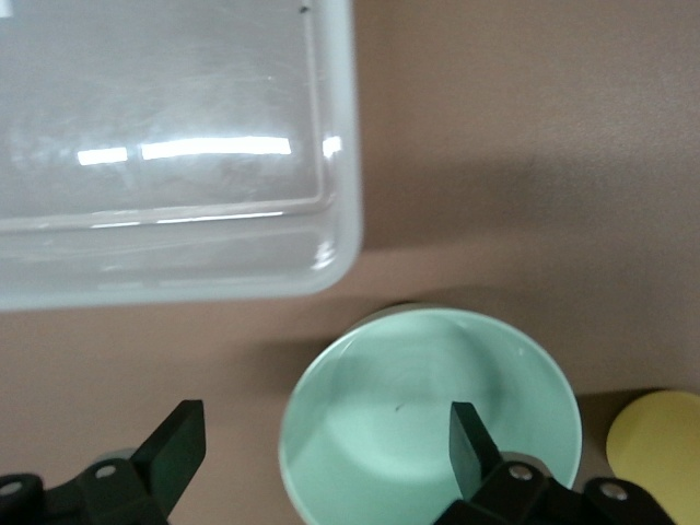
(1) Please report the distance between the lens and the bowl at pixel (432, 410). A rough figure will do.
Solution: 0.21m.
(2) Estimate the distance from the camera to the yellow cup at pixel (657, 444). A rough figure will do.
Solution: 0.19m.
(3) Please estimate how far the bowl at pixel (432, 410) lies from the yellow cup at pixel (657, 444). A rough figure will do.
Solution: 0.10m.
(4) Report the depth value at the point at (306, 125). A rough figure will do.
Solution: 0.18m.
